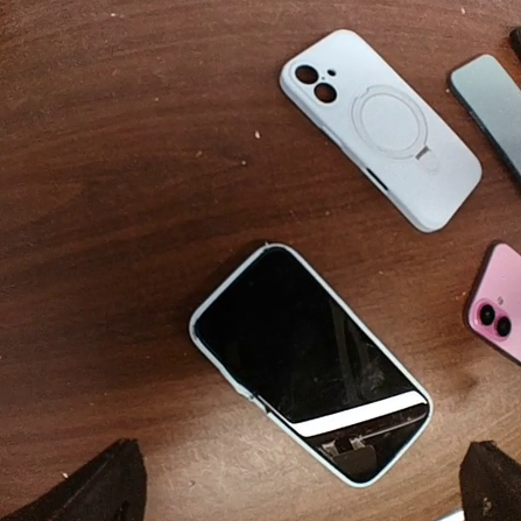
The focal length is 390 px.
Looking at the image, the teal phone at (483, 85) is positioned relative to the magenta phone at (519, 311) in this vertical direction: up.
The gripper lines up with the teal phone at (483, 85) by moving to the right.
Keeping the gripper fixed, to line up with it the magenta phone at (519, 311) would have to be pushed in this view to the left.
